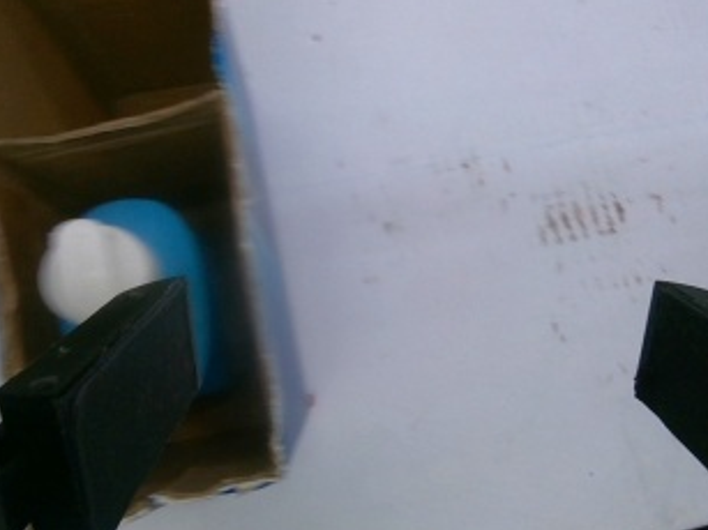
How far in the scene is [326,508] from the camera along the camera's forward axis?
1.122ft

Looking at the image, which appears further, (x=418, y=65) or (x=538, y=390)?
(x=418, y=65)

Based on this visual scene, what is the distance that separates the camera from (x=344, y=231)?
36.6cm

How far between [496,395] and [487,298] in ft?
0.230

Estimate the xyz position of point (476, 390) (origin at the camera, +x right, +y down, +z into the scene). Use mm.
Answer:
(88, 90, 357)

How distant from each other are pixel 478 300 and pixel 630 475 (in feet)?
0.553

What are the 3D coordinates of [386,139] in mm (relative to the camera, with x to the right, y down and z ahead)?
(24, -95, 376)

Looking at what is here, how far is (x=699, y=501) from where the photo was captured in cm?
35.8

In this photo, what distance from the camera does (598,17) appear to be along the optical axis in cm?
40.0

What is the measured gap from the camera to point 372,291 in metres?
0.362

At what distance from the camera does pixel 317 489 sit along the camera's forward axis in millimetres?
343

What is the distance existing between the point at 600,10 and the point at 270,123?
0.929 feet

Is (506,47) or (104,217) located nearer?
(104,217)

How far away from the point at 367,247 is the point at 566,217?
0.154 metres

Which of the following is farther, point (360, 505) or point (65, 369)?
point (360, 505)

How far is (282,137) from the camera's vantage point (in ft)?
1.219

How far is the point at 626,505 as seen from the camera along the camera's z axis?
35.4cm
